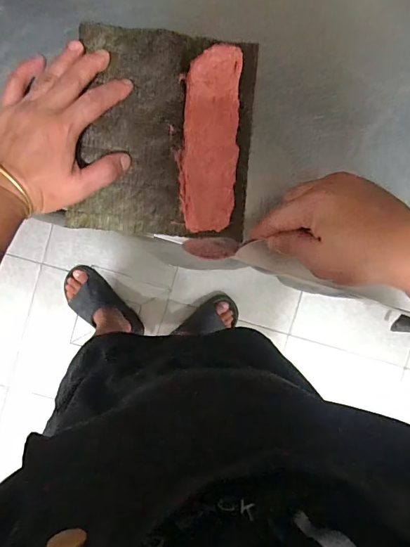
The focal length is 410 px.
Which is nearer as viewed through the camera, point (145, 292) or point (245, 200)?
point (245, 200)

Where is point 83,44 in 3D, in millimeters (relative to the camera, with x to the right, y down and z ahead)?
(-121, -228, 405)

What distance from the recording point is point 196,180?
0.42 m

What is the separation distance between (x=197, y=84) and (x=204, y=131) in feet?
0.15

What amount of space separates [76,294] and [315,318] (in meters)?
0.72

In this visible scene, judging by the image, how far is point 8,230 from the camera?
356mm

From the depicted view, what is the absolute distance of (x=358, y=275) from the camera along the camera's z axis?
0.30 m

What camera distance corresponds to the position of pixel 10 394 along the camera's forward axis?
1.24 m

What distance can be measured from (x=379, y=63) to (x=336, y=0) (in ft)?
0.27

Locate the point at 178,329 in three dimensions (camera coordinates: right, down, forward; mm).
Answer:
(-82, 173, 1259)

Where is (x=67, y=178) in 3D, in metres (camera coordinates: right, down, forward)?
(-0.129, -0.088, 0.379)

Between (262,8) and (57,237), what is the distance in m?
0.94

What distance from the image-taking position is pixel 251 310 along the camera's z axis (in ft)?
4.19

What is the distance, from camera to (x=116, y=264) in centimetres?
121.9

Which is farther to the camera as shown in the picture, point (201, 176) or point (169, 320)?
point (169, 320)

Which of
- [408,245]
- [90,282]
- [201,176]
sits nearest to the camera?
[408,245]

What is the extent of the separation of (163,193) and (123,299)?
2.803ft

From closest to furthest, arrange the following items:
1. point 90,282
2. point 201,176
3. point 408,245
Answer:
1. point 408,245
2. point 201,176
3. point 90,282

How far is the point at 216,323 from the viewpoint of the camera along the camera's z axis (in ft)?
4.02

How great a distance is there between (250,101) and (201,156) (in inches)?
3.08

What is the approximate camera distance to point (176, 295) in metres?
1.25

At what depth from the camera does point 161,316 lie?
1.26 m
